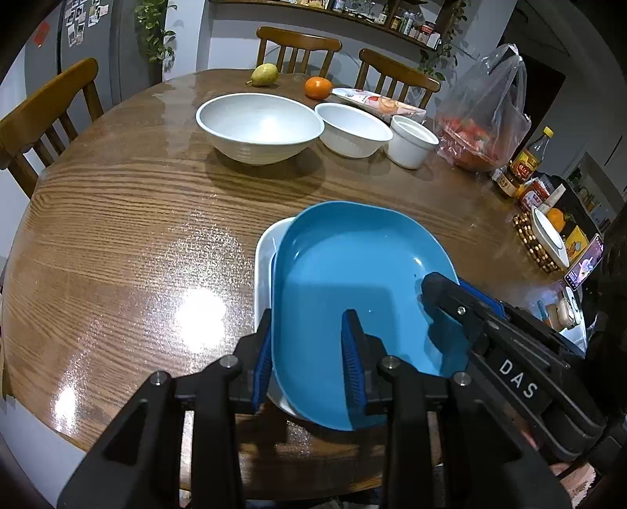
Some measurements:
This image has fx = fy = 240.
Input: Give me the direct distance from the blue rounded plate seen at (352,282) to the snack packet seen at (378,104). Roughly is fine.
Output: roughly 450 mm
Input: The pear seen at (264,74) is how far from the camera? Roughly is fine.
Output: roughly 399 mm
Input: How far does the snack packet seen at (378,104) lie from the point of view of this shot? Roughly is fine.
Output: roughly 427 mm
